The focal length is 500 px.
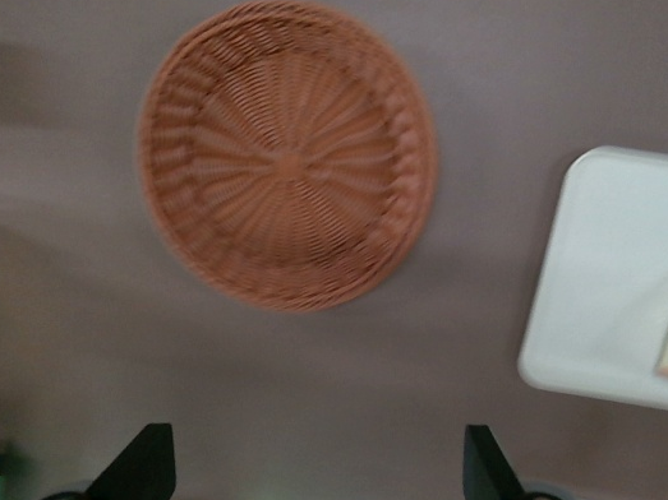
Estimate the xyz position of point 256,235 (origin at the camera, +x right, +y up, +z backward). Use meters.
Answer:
(-0.084, 0.016, -0.546)

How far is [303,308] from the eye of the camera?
513 millimetres

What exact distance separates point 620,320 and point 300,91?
0.42 metres

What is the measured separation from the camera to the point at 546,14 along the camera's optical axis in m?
0.47

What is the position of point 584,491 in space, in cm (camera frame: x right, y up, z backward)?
(30.6, -29.6, -57.4)

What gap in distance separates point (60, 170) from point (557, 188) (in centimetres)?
54.4

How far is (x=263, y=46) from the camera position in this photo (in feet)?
1.61

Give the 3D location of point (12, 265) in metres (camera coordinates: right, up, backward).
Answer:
(-0.386, -0.020, -0.613)

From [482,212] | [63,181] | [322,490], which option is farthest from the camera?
[322,490]

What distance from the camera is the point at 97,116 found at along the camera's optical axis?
0.56m

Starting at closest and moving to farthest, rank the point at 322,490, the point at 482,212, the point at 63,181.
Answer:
the point at 482,212, the point at 63,181, the point at 322,490

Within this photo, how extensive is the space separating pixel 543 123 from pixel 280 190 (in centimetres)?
27.7

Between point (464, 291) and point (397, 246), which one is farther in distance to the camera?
point (464, 291)

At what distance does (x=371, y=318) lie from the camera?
563 millimetres

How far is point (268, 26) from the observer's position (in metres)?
0.47

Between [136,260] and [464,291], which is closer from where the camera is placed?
[464,291]

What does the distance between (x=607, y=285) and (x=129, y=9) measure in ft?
1.89

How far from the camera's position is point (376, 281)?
0.49 metres

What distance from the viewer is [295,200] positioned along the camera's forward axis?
53.1cm

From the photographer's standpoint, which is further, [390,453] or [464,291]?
[390,453]

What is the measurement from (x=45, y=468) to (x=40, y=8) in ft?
1.88

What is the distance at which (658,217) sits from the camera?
492 millimetres

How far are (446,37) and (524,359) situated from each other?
0.35m
